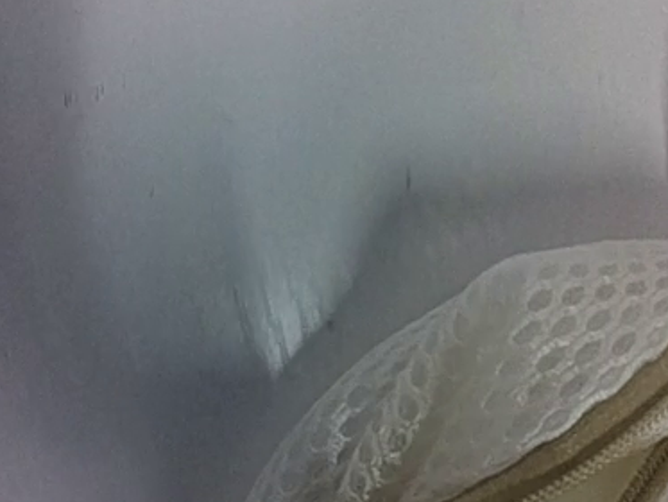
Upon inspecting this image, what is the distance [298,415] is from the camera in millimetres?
103

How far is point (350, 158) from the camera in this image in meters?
0.102

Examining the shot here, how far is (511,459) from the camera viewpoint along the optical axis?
0.082 metres

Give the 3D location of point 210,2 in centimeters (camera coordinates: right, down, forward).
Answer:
(-2.0, -4.0, 9.3)

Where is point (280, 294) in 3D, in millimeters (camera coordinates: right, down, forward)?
(-9, 7, 100)

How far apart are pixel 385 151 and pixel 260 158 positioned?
2.2cm

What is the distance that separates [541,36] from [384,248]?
0.054 metres

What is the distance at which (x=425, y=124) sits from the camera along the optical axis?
10.6cm

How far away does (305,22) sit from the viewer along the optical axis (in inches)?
3.86

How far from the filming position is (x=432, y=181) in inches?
4.21

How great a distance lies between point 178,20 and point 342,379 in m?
0.066

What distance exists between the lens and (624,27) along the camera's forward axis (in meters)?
0.119

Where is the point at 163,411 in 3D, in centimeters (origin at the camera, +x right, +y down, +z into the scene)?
(-2.8, 2.6, 9.6)

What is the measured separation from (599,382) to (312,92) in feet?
0.211

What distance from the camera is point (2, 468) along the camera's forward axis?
88 mm

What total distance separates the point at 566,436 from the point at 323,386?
0.042 m

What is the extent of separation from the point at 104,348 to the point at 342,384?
0.040 meters

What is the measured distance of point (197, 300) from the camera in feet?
0.316

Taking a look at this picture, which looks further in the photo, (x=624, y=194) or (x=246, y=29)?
(x=624, y=194)
